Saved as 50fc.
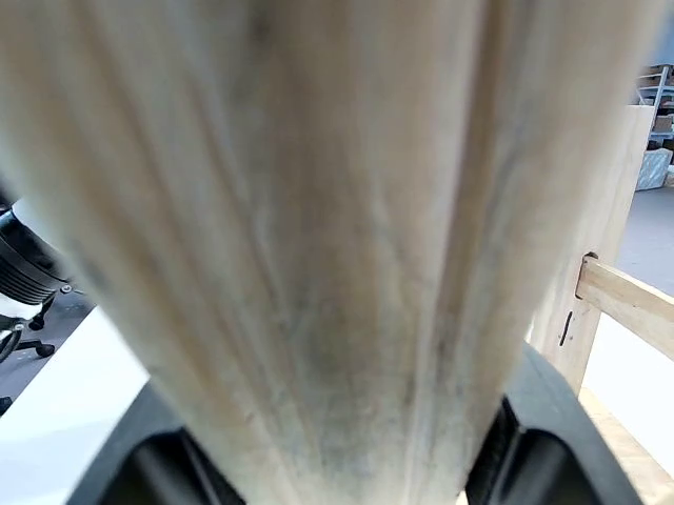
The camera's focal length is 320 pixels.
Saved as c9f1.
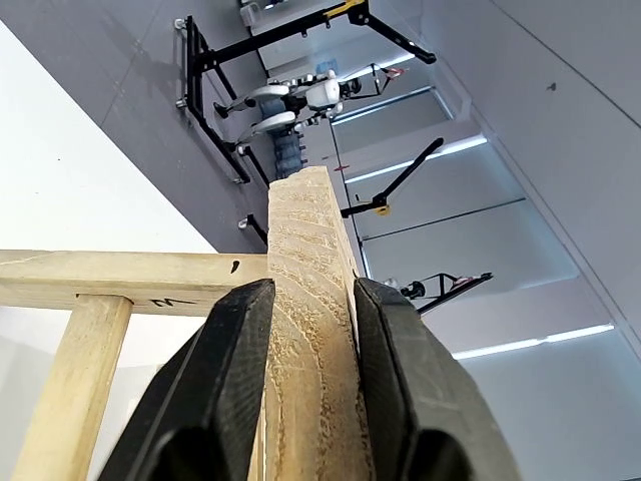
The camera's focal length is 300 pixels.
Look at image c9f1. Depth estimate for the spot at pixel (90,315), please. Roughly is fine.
15cm
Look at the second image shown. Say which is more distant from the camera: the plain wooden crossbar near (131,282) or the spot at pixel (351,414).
the plain wooden crossbar near (131,282)
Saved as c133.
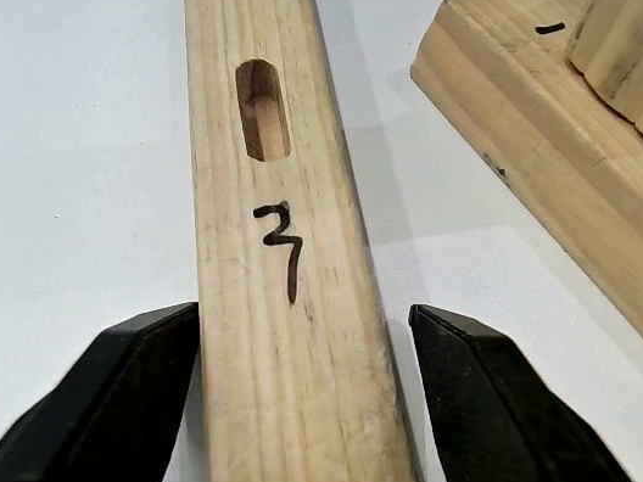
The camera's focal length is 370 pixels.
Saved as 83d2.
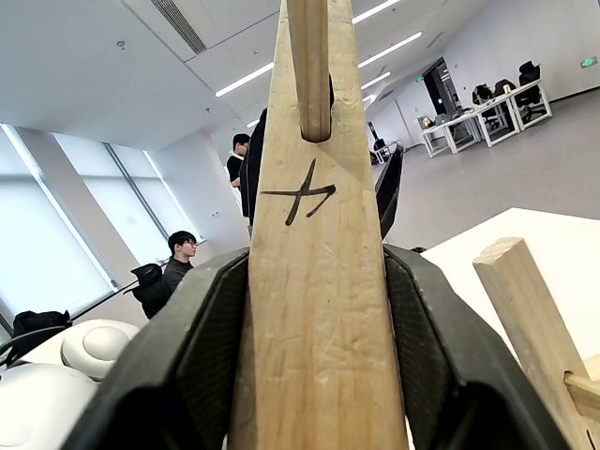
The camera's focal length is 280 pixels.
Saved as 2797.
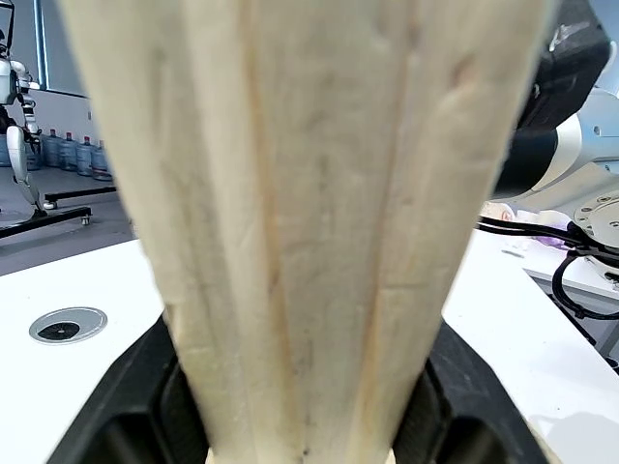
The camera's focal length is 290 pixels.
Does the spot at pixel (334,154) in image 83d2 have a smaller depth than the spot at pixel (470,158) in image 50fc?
no
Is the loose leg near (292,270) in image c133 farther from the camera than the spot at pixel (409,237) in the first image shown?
yes
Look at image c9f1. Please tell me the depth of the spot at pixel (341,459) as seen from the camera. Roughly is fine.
7cm
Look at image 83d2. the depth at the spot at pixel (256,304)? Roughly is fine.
8cm
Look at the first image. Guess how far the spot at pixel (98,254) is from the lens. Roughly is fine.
6cm
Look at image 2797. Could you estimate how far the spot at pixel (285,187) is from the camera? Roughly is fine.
4cm
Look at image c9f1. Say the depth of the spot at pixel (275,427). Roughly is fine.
8cm
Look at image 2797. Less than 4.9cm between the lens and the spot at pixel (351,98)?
yes
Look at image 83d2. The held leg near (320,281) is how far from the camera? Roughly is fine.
8cm
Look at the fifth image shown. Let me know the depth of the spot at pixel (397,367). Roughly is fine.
5cm
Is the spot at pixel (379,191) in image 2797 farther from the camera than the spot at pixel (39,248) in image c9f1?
no
